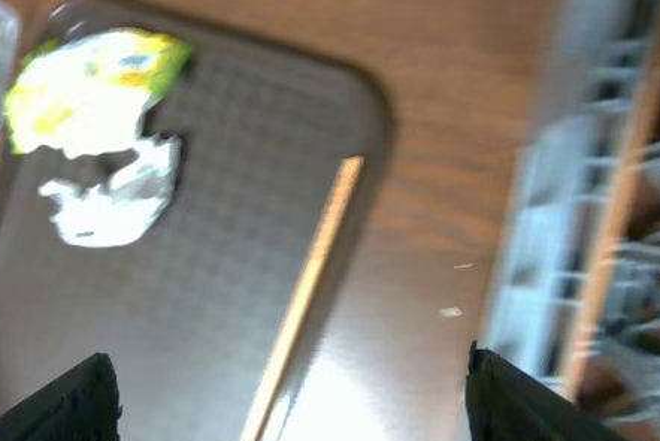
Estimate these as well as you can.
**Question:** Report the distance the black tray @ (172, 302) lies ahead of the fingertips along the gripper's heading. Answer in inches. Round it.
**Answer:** That'd be 9 in.

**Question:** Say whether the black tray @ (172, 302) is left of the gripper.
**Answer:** yes

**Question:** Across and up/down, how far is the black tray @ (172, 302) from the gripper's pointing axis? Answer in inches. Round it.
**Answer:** Go 3 in to the left and 6 in down.

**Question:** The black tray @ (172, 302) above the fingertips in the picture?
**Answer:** Yes.

